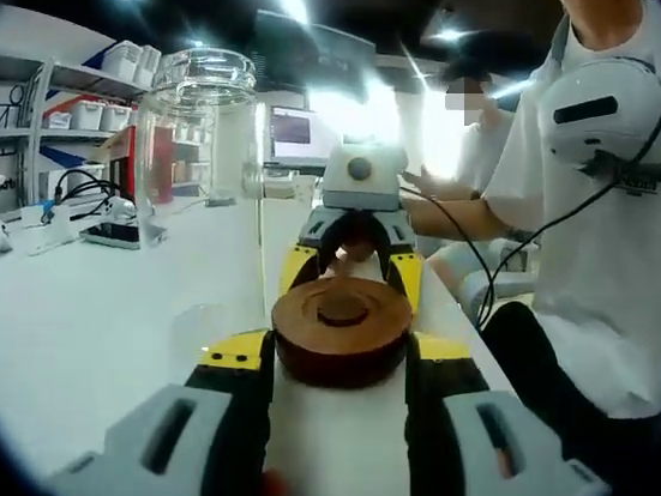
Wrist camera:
If I'm looking through this camera, how far away is pixel column 428, row 37?
A) 240.8 centimetres
B) 54.6 centimetres
C) 26.0 centimetres
D) 114.6 centimetres
A
Which is further off, pixel column 430, row 306 or pixel column 494, row 50?
A) pixel column 494, row 50
B) pixel column 430, row 306
A
What's the distance to pixel column 365, row 377 from the camera position?
A) 20.9 centimetres
B) 6.9 centimetres
C) 36.3 centimetres
D) 12.0 centimetres
D
For this image, determine the depth of pixel column 350, row 316.
A) 9.7 centimetres
B) 13.7 centimetres
C) 6.9 centimetres
D) 4.9 centimetres
B
